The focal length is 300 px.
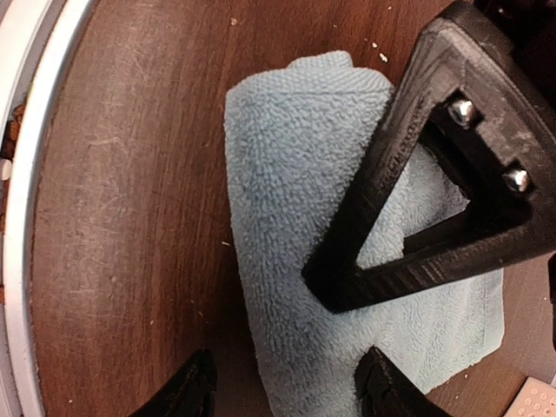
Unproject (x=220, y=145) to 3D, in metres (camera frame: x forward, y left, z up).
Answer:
(0.101, 0.022, 0.022)

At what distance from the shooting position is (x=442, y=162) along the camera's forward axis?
0.306ft

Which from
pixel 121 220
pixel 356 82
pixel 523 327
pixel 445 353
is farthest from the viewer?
pixel 523 327

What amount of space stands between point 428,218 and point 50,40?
16.5 cm

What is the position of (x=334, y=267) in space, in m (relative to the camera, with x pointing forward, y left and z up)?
(0.079, -0.014, -0.017)

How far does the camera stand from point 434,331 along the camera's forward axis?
0.406 feet

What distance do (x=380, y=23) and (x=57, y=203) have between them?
0.16 metres

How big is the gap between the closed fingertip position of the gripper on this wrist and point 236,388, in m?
0.04

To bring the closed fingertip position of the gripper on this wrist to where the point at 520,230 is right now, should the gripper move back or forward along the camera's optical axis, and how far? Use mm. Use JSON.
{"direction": "back", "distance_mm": 37}

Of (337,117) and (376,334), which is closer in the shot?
(337,117)

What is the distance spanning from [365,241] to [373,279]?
11 millimetres

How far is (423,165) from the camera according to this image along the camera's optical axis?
10.8 centimetres

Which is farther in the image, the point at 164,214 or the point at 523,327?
the point at 523,327

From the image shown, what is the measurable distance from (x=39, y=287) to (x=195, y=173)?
76 mm

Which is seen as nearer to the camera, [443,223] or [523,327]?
[443,223]

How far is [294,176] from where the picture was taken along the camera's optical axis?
0.08 metres

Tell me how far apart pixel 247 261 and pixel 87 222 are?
5.9 cm

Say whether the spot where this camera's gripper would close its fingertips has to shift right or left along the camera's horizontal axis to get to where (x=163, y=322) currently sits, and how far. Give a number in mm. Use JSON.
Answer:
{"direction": "left", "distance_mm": 46}

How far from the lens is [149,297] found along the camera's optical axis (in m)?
0.10

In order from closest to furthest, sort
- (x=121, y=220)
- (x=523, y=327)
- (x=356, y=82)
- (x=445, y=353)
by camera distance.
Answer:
(x=356, y=82), (x=121, y=220), (x=445, y=353), (x=523, y=327)

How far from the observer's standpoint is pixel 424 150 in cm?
10.8

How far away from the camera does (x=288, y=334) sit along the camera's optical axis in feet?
0.28

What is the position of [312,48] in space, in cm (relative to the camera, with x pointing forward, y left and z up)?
(10.9, -1.2, 6.5)

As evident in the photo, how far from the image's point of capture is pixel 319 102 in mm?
73

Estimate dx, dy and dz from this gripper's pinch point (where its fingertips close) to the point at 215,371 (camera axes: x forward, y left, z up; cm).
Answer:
(1.0, 2.8, -1.1)

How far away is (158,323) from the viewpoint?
0.10 m

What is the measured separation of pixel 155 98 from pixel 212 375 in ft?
0.33
